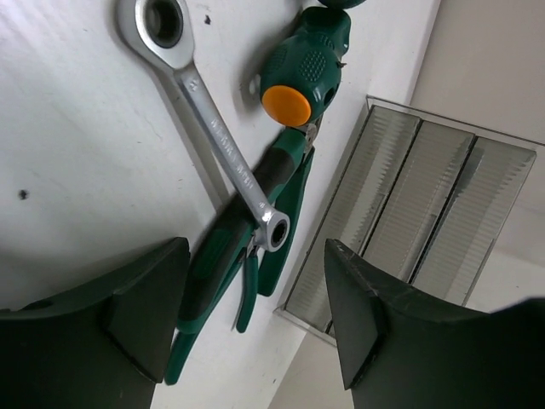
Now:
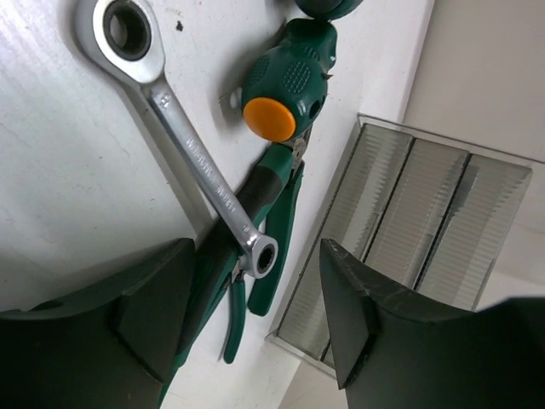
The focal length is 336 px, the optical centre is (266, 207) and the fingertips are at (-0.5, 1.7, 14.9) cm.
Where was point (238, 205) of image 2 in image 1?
[255, 182]
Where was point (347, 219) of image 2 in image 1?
[353, 199]
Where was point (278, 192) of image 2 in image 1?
[290, 174]
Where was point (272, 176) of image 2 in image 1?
[285, 158]
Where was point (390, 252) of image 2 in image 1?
[394, 232]
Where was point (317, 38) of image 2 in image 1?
[331, 27]
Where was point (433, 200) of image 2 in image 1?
[438, 182]
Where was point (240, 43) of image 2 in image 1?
[260, 33]
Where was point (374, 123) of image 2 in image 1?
[382, 105]
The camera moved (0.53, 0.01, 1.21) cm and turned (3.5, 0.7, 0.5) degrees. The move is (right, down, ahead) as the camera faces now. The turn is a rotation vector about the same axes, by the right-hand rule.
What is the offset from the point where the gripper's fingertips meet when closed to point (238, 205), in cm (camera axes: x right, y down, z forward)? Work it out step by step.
In image 1: (255, 182)
Lens distortion: small
Without the rotation = (255, 182) rotated by (-3.5, -0.7, -0.5) degrees = (251, 203)
Parallax in x = 251 - 238 = 13 px
Pixels from centre = 251 - 266 = -15 px
Depth = (focal length × move right - pixels from centre × move ahead) / parallax = (336 × 0.53 - (-15) × 1.21) / 13 = (178.08 - (-18.15)) / 13 = 196.23 / 13 = 15.1 cm
Right of the camera = (x - centre x) × depth / focal length = (238 - 266) × 15.1 / 336 = -1.3 cm
Down from the camera = (y - centre y) × depth / focal length = (205 - 207) × 15.1 / 336 = -0.1 cm
Offset = (right, down, depth) - fingertips = (-1.3, -0.1, 15.1) - (-0.5, 1.7, 14.9) = (-0.8, -1.8, 0.2) cm
Is that point where the fingertips would close? maybe
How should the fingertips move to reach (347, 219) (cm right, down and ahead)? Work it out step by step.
In image 1: (353, 199)
Lens distortion: small
Without the rotation = (353, 199) rotated by (-3.5, -0.7, -0.5) degrees = (349, 219)
Parallax in x = 349 - 347 = 2 px, too small to triangulate
Depth ≈ 33.4 cm
Right of the camera = (x - centre x) × depth / focal length = (347 - 266) × 33.4 / 336 = 8.1 cm
Down from the camera = (y - centre y) × depth / focal length = (219 - 207) × 33.4 / 336 = 1.2 cm
Offset = (right, down, depth) - fingertips = (8.1, 1.2, 33.4) - (-0.5, 1.7, 14.9) = (8.6, -0.5, 18.5) cm
Is that point where the fingertips would close? no
